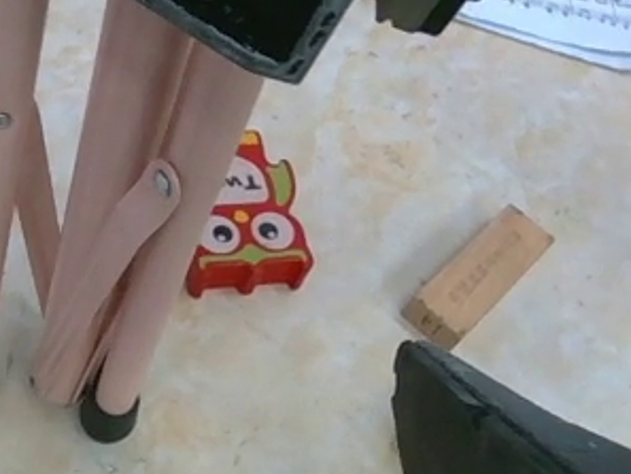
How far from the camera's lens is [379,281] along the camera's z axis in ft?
1.295

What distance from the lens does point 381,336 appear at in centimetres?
37.9

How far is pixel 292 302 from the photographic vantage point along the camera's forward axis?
37.5cm

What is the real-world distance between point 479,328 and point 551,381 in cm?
3.5

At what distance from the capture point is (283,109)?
433 millimetres

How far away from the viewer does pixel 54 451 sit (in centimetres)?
30.9

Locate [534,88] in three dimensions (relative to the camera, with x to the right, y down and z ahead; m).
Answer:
(0.107, -0.075, 0.494)

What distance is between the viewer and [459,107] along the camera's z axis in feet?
1.541

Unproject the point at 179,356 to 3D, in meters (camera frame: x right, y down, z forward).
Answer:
(-0.052, 0.045, 0.345)

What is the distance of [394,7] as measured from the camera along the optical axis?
0.451ft

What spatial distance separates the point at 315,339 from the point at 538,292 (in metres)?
0.108

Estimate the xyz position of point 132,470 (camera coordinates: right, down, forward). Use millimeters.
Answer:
(-64, 82, 315)

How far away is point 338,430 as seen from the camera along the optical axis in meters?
0.350

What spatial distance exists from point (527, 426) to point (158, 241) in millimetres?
129

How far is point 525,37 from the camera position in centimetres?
51.3

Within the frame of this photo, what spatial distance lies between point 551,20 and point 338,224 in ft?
0.658

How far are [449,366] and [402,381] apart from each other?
15 millimetres
